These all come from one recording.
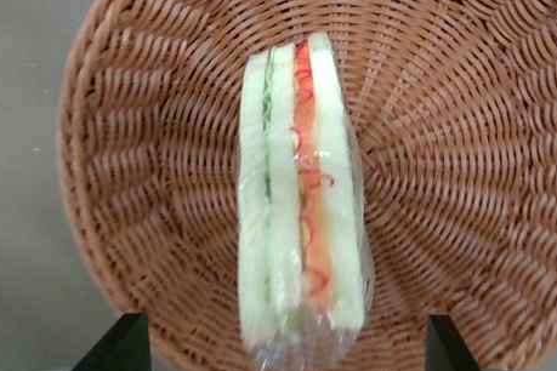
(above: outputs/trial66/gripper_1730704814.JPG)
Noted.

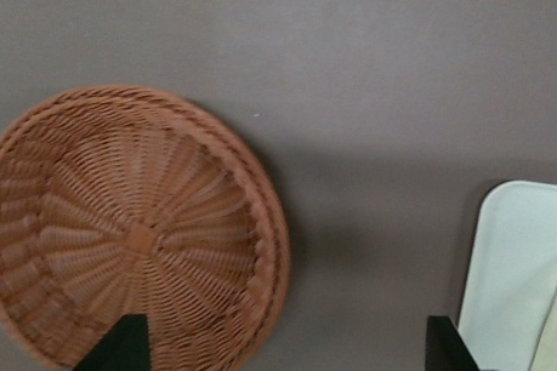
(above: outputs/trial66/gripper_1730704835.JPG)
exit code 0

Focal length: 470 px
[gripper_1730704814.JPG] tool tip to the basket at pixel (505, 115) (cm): 17.2
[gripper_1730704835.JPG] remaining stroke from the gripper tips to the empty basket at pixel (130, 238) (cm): 28.9
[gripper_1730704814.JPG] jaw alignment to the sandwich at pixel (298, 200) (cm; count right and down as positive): (0.1, -3.5)
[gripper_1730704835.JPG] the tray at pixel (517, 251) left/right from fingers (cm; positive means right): 19.8
